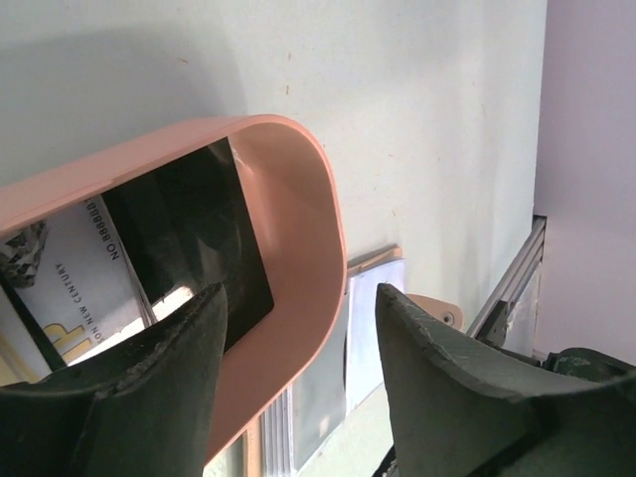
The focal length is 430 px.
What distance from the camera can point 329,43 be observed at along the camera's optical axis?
0.215 meters

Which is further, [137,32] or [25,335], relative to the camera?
[137,32]

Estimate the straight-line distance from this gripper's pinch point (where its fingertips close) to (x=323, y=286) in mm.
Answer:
38

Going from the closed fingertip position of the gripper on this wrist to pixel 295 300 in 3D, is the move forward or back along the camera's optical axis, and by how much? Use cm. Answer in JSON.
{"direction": "forward", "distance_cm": 4.2}

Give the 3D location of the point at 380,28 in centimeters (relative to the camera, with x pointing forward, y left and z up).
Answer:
(24.8, -3.6, 12.2)

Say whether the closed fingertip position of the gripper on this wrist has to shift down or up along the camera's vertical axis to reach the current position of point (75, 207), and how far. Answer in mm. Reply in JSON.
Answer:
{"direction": "up", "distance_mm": 27}

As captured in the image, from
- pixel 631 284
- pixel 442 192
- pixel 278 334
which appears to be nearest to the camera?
pixel 278 334

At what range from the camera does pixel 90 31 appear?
5.04 inches

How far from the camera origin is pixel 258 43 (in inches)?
7.10

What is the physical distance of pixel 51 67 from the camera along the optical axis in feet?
0.398

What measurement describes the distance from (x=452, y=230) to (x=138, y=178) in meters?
0.316

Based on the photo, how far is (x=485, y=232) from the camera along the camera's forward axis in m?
0.473

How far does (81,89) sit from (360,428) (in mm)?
288

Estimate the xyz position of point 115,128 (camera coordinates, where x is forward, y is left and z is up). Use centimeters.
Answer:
(13.9, 6.7, 3.6)

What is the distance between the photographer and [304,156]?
15.9 cm

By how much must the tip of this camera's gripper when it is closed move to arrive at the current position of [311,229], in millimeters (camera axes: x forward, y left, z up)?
(33, -4, 22)

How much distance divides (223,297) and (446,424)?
82 mm

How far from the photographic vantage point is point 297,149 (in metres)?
0.157

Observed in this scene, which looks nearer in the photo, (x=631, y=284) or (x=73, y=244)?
(x=73, y=244)

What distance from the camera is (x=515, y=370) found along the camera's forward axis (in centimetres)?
7.5

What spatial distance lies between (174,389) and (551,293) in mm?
803

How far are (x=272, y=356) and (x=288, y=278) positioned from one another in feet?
0.118

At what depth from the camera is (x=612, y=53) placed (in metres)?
0.548

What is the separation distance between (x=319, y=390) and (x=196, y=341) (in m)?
0.146

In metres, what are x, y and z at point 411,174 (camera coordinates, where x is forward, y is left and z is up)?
(0.311, -0.067, 0.046)

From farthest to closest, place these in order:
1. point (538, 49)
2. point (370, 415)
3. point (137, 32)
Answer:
1. point (538, 49)
2. point (370, 415)
3. point (137, 32)
